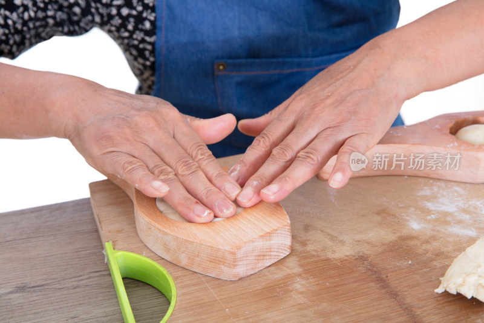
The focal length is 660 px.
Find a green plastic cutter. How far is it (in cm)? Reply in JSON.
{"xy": [138, 273], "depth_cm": 48.8}
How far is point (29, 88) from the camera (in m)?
0.552
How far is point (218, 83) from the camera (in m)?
0.674
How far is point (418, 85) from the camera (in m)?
0.560
